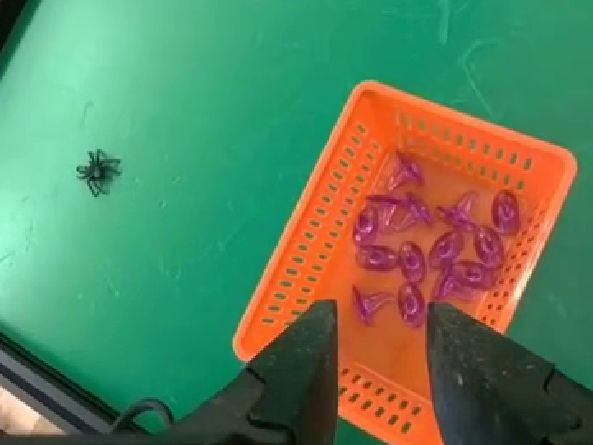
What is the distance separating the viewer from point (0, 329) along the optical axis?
38.5cm

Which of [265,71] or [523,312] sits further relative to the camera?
[265,71]

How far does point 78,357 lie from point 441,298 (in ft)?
0.787

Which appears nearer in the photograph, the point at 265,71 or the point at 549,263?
the point at 549,263

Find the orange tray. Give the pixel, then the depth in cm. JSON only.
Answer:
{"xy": [299, 261], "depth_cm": 27.7}

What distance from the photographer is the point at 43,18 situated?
427mm

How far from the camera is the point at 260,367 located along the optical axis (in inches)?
2.95

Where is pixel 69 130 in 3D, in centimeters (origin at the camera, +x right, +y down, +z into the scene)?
(-16.3, -6.6, 39.8)

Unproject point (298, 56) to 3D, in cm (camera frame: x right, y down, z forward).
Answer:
(0.2, -10.8, 34.8)

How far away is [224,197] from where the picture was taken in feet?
1.135

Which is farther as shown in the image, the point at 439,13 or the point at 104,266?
the point at 104,266

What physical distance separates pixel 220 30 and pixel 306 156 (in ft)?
0.376

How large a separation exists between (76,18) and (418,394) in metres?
0.365

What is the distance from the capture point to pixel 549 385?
0.068m

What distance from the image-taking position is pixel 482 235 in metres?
0.282

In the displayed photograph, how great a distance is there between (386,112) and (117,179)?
20.0 cm

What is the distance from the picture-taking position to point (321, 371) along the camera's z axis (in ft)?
0.245

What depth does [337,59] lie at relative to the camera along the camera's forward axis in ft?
1.109
